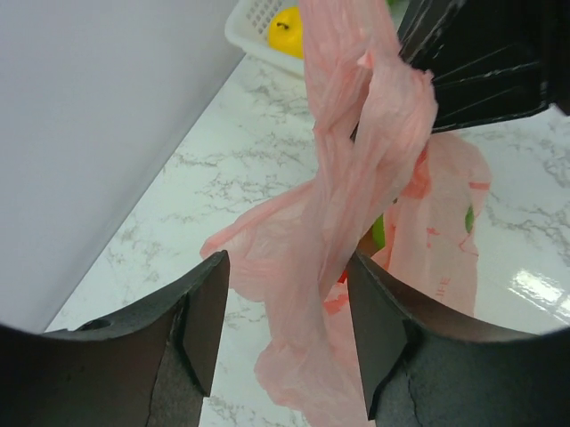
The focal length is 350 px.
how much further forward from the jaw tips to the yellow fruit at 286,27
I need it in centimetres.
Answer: 43.8
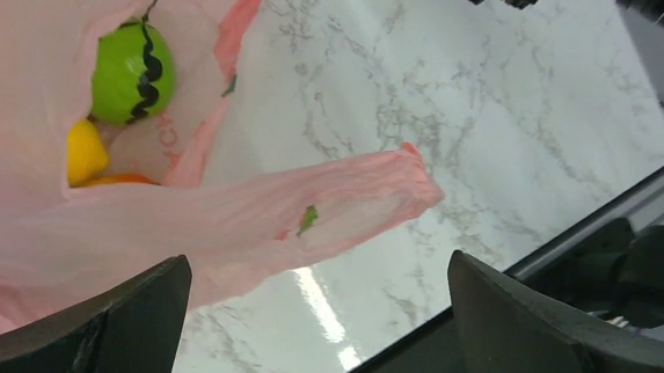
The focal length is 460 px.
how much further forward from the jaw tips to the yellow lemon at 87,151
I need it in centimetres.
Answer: 16.4
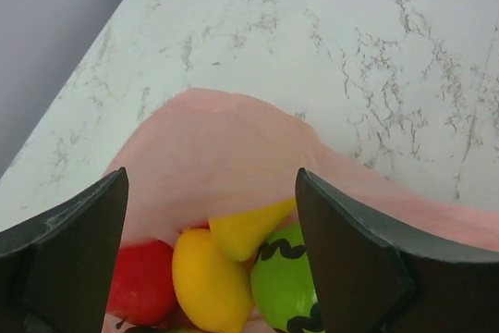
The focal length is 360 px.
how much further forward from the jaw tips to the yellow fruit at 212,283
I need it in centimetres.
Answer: 0.8
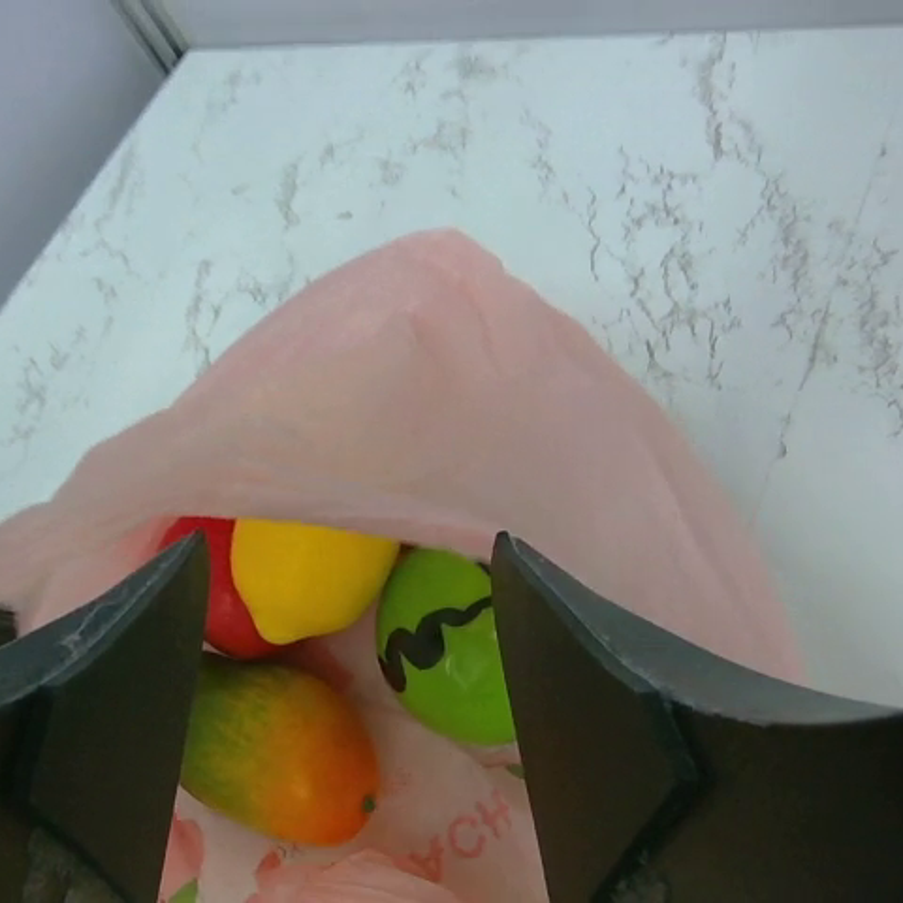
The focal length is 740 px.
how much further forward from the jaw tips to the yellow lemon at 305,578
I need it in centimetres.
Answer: 5.6
